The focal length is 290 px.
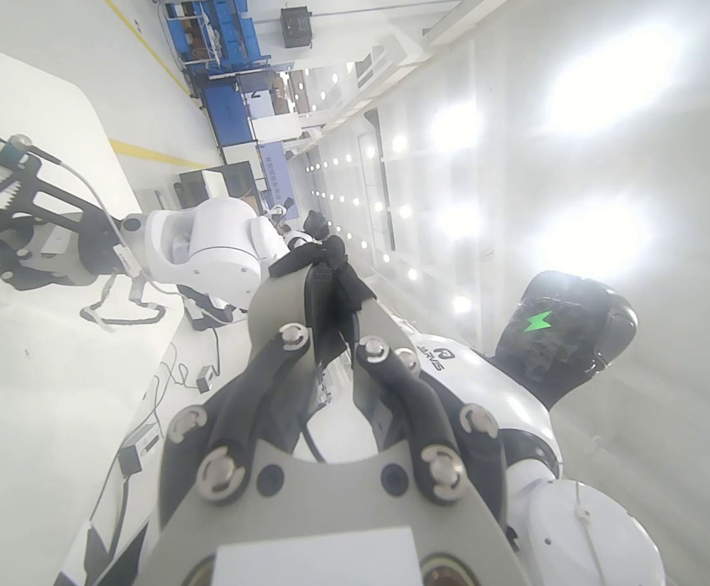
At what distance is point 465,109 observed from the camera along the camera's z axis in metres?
4.36

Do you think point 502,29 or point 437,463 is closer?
point 437,463

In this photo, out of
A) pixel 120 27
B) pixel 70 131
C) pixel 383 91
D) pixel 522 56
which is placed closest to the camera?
pixel 70 131

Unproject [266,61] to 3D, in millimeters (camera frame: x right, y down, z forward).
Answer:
(-1633, -4254, 4939)

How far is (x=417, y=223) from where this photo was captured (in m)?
5.90

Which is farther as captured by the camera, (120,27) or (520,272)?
(520,272)

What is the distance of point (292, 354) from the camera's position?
0.09 metres

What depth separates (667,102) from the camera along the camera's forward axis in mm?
2618

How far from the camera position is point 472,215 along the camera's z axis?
184.95 inches

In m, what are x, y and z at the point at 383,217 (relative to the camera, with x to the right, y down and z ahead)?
(0.663, -1.814, 6.781)

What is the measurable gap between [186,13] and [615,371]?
7825 mm

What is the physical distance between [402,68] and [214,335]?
18.223 feet

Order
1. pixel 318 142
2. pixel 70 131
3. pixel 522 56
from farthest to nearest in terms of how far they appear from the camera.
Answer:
1. pixel 318 142
2. pixel 522 56
3. pixel 70 131

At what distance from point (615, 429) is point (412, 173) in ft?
15.83

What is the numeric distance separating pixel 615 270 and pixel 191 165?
214.44 inches

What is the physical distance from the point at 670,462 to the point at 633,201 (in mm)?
2644

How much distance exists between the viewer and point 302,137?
662.2 cm

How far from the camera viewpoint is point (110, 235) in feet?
0.87

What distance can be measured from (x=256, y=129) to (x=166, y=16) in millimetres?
2106

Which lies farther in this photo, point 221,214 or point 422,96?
point 422,96

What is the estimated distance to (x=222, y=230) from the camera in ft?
0.95

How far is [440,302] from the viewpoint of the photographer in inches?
228.59

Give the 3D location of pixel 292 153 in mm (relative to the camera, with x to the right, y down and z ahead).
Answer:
(-1486, -3343, 6564)
